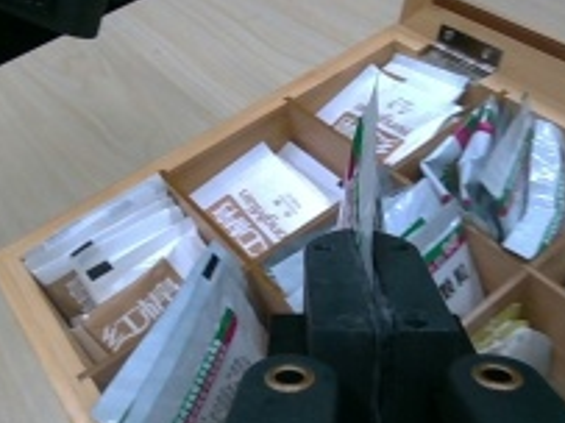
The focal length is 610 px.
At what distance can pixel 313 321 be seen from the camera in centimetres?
8.0

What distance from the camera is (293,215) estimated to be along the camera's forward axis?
10.64 inches

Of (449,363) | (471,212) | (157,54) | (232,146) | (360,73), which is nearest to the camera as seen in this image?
(449,363)

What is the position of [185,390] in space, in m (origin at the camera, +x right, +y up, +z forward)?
(-0.030, -0.056, 0.187)

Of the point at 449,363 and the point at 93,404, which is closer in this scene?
the point at 449,363

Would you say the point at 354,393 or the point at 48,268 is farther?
the point at 48,268

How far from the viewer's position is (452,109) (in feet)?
0.878

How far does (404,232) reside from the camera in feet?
0.704

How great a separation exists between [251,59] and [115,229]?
237 millimetres

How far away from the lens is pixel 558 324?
0.662 ft

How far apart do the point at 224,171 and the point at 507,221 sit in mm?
131

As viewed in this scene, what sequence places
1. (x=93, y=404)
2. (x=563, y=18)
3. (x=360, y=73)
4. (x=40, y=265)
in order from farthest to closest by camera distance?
(x=563, y=18)
(x=360, y=73)
(x=40, y=265)
(x=93, y=404)

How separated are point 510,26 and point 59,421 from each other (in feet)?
0.896

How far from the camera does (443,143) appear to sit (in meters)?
0.256

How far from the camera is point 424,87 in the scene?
11.43 inches

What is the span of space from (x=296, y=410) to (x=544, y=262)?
6.55 inches

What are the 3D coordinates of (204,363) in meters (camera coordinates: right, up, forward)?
(-0.025, -0.049, 0.193)

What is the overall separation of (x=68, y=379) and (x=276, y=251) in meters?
0.083

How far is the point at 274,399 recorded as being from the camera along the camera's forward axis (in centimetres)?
6.6

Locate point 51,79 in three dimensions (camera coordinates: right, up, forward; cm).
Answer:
(-17.9, 10.2, 47.9)

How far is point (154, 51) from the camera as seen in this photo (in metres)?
0.483

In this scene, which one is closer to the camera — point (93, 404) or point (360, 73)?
point (93, 404)

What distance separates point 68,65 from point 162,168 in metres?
0.268
